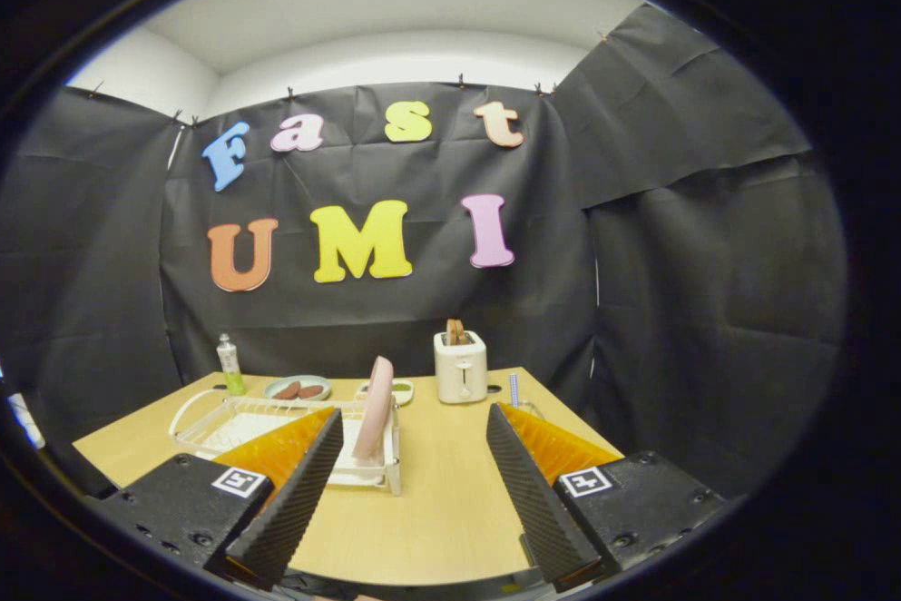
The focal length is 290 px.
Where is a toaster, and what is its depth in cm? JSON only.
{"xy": [460, 367], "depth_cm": 66.3}
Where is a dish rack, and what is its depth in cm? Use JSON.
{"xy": [266, 423], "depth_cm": 51.7}
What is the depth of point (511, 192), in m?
1.003
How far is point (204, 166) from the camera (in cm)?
90.2
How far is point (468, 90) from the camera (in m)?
0.992
